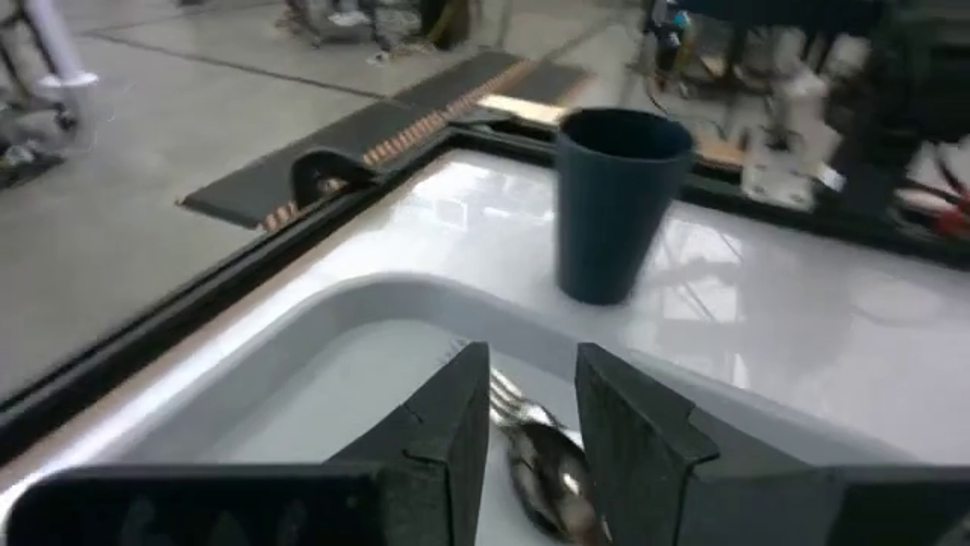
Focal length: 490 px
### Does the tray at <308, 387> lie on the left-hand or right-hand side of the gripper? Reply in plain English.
I'd say left.

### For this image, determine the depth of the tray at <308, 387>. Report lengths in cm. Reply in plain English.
It's 25.2 centimetres away.

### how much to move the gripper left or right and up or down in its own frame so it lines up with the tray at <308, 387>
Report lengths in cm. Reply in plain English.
Move the gripper 10.4 centimetres to the left and 8.4 centimetres down.

